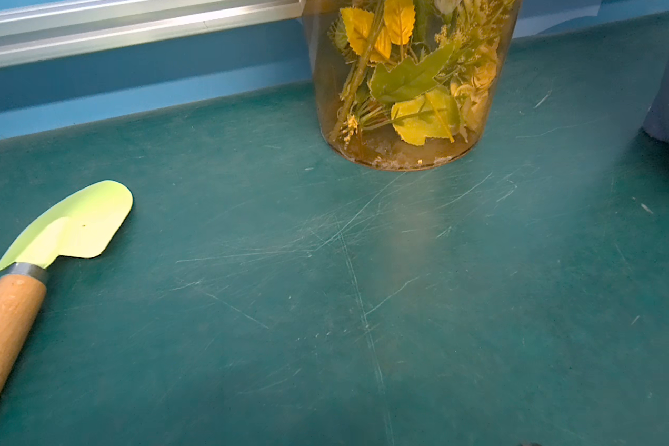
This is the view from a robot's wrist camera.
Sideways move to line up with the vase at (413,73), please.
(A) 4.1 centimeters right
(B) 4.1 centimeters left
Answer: A
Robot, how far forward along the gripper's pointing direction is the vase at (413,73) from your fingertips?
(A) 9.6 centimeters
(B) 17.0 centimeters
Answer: B
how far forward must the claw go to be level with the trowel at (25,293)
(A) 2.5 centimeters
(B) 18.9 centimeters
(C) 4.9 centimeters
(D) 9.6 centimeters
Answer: D
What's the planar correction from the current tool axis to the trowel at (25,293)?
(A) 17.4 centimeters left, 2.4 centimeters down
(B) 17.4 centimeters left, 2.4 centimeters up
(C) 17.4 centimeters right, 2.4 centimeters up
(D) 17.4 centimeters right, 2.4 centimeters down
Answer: A
